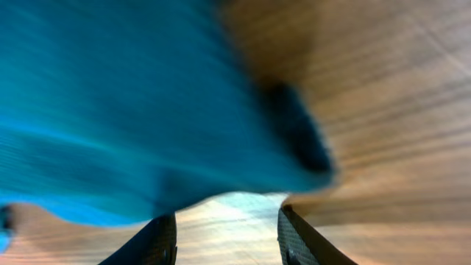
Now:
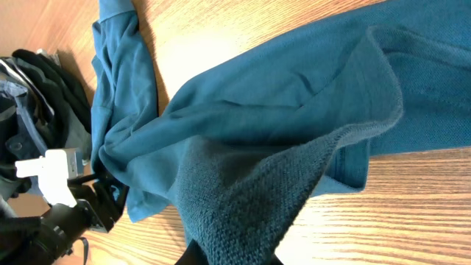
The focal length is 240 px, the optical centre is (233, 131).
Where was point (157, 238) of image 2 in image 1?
out of view
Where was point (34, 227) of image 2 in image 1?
out of view
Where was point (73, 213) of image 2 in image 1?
out of view
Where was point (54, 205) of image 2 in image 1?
out of view
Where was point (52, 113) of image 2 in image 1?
out of view
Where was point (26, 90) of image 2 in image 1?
out of view
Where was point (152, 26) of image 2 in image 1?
out of view
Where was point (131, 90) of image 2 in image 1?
out of view
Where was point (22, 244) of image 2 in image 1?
out of view
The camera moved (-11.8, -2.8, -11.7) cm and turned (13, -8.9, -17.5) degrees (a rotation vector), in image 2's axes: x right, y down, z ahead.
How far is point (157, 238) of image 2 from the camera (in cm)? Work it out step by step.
Same point in image 1: out of view, so can't triangulate
Depth ~ 41.7 cm
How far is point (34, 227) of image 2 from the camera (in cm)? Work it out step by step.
Same point in image 1: out of view, so can't triangulate
Depth ~ 28.7 cm
